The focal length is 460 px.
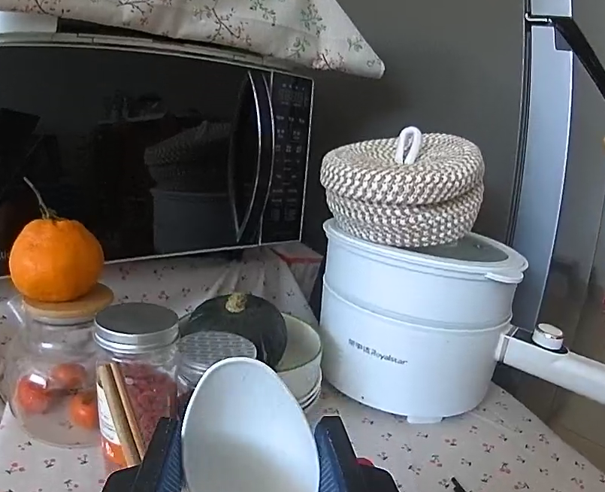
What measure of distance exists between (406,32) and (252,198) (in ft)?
1.374

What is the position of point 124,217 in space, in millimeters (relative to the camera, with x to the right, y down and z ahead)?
(-201, -36, 499)

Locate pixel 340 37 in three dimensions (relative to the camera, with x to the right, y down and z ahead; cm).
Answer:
(5.8, -29.4, 60.2)

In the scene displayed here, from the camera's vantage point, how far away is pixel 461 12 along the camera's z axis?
641 millimetres

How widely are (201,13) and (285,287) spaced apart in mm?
431

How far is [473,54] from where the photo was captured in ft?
2.101

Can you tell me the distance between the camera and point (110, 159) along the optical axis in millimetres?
470

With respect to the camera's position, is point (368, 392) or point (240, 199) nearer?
point (368, 392)

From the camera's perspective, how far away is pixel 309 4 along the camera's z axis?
1.902 ft

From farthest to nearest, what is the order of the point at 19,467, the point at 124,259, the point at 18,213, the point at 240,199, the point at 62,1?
the point at 240,199, the point at 124,259, the point at 18,213, the point at 62,1, the point at 19,467

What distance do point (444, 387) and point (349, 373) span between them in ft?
0.339

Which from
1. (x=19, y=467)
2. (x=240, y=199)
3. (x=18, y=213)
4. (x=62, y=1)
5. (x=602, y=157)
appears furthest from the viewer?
(x=602, y=157)

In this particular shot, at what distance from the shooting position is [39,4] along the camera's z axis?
33.6cm

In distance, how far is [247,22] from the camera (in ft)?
1.700

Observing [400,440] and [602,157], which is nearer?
[400,440]

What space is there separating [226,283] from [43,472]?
0.394m

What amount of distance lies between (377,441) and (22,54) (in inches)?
20.71

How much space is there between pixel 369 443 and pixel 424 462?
0.059 metres

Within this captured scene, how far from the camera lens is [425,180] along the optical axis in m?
0.393

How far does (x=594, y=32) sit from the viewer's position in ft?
2.018

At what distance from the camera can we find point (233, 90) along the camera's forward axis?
0.555m

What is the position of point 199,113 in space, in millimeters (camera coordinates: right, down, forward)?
(-120, -163, 534)

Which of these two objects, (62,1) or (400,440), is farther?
(400,440)
